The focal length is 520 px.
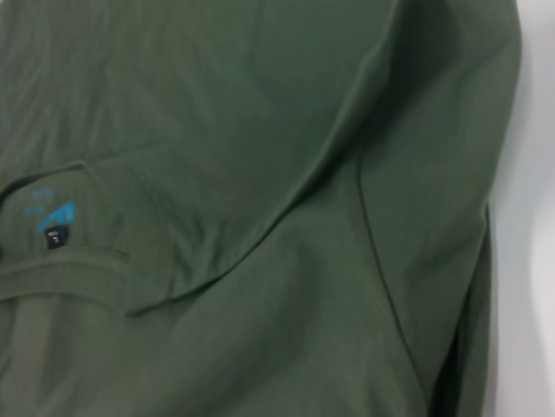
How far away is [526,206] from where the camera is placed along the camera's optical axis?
0.214 metres

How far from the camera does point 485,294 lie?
202mm

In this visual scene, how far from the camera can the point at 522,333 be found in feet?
0.654

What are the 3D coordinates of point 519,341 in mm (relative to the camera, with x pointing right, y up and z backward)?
(88, -49, -199)

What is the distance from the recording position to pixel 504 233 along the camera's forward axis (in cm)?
21.5

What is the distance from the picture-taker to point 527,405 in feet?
0.625

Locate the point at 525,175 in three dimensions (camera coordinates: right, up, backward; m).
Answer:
(0.100, 0.014, -0.219)

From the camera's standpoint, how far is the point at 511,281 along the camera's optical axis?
20.7 cm

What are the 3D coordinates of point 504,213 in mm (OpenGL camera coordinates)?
(91, -1, -217)

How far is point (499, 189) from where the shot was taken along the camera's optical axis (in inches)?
8.70

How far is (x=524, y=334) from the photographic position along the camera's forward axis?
19.9 centimetres

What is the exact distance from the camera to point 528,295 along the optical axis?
20.3 cm
